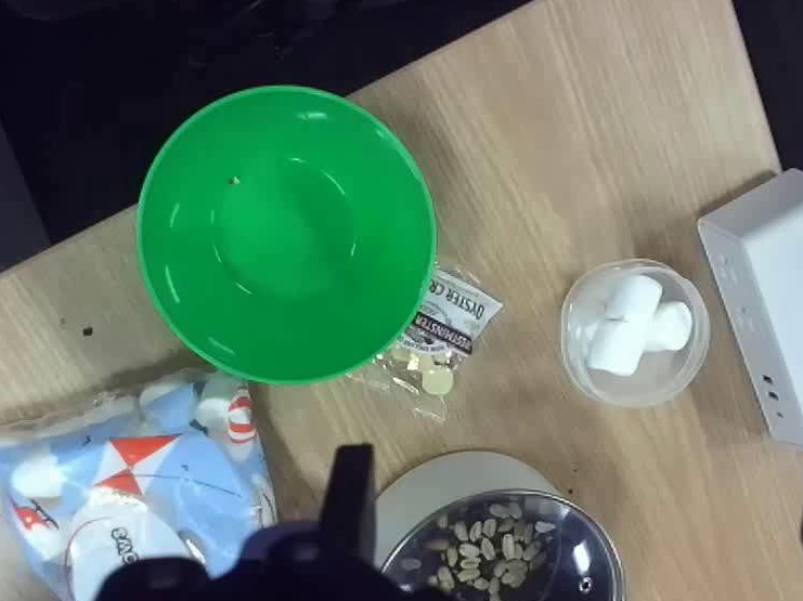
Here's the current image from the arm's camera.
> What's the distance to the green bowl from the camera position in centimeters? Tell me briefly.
Around 48.2cm.
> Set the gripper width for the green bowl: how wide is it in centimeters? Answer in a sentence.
That'd be about 15.6cm.
